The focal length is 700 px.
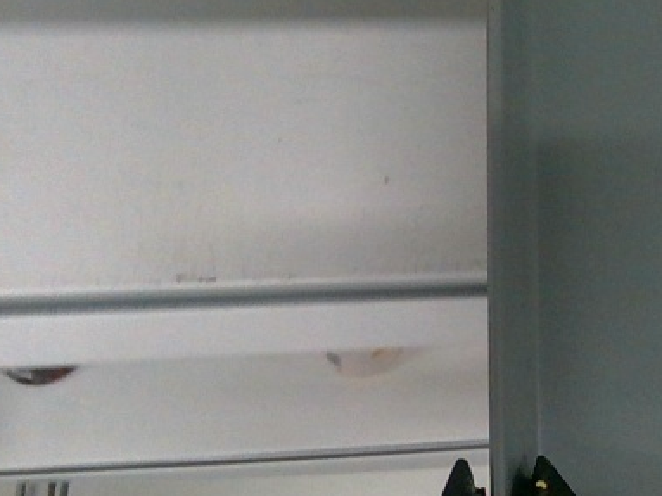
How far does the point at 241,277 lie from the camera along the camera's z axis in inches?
10.56

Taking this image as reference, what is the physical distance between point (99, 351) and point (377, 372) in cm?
31.3

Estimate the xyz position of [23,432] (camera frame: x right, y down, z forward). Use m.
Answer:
(-0.237, 0.145, 0.569)

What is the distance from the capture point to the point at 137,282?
0.891 feet

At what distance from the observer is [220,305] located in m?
0.266

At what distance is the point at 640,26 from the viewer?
0.403 feet

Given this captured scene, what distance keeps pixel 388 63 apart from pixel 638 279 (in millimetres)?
227

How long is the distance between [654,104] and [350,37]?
22.7 centimetres

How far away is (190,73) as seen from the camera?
323 millimetres

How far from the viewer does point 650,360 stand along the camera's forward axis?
0.104m

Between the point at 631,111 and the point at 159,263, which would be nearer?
the point at 631,111

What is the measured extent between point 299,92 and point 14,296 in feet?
0.452

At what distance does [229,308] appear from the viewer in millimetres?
265

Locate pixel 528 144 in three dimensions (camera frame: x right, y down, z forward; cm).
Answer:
(3.3, -1.7, 11.6)

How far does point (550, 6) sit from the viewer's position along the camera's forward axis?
0.413 feet

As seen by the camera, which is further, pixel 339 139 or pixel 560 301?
pixel 339 139

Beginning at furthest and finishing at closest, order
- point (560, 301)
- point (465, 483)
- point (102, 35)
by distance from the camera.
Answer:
1. point (102, 35)
2. point (560, 301)
3. point (465, 483)

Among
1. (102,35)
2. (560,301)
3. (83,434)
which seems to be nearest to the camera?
(560,301)

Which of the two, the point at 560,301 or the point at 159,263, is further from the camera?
the point at 159,263

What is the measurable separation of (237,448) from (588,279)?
0.471 m

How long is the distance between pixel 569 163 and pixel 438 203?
163 millimetres

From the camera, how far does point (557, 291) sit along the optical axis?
110 mm

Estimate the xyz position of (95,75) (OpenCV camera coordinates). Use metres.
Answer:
(-0.098, -0.072, 0.325)
